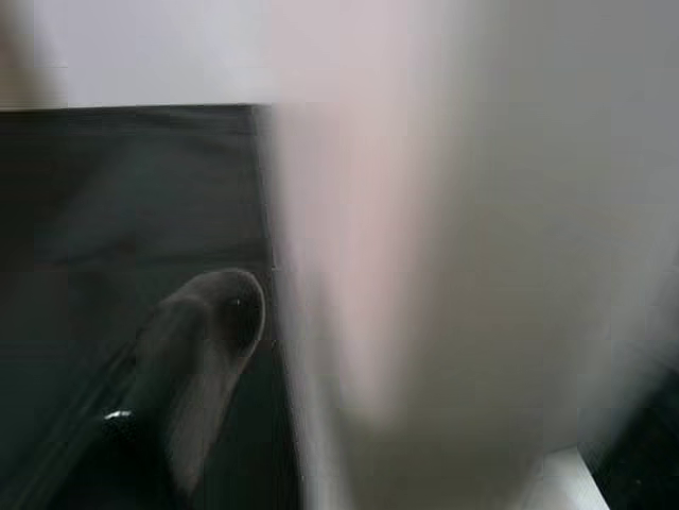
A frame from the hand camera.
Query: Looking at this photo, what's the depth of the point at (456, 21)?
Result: 0.075 m
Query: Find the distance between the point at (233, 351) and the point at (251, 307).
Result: 0.013 m
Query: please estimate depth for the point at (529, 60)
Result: 0.074 m
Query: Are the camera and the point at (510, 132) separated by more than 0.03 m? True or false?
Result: true
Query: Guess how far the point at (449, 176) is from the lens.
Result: 0.094 m
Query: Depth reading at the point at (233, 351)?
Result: 0.079 m
